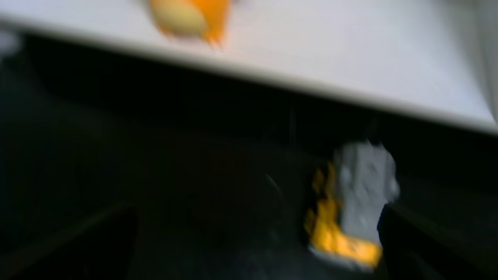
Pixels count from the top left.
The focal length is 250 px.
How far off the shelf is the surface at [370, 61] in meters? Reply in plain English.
It's 0.000 metres up.
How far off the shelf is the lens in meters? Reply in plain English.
The camera is at 0.175 metres.
